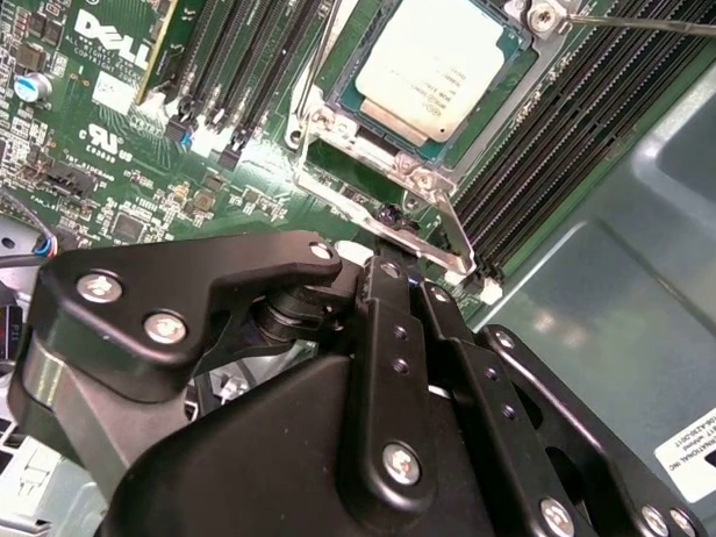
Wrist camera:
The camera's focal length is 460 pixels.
Tell me if the point at (x=565, y=448) is beyond 20 cm from the camera.
1: No 2: Yes
Answer: 1
how far between the point at (x=62, y=170) and the point at (x=565, y=448)
1: 19.3 cm 2: 12.6 cm
Answer: 1
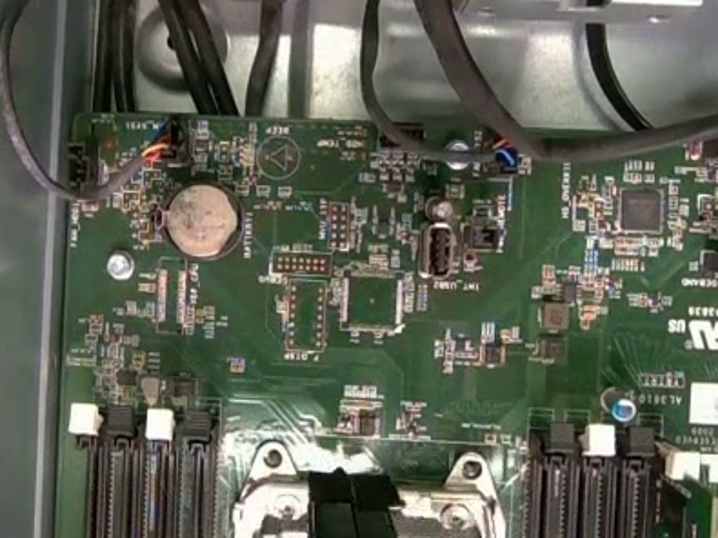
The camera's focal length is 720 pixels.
Tell me if the point at (x=188, y=235) is beyond 9 cm from the camera.
1: Yes 2: No
Answer: 1
how far between the point at (x=346, y=518) and the point at (x=564, y=195)
1: 25.1 cm 2: 11.6 cm
Answer: 2
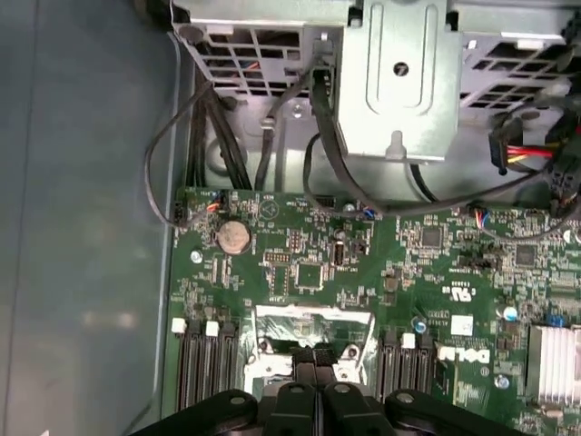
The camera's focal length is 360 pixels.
Tell me if the point at (x=418, y=191) is beyond 16 cm from the camera.
1: Yes 2: No
Answer: 1
how far between the point at (x=365, y=199) and the point at (x=219, y=230)
1: 9.3 cm 2: 4.7 cm
Answer: 1
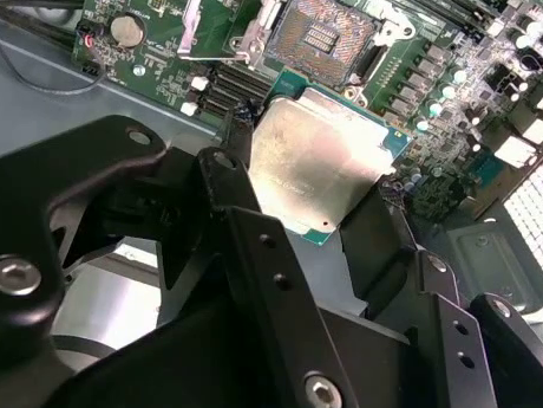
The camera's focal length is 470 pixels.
Tell me if the point at (x=444, y=295) is beyond 8.5 cm from the camera.
1: Yes 2: No
Answer: 1
how far between the point at (x=444, y=295) and the point at (x=479, y=77)
1: 11.2 cm 2: 24.7 cm
Answer: 2
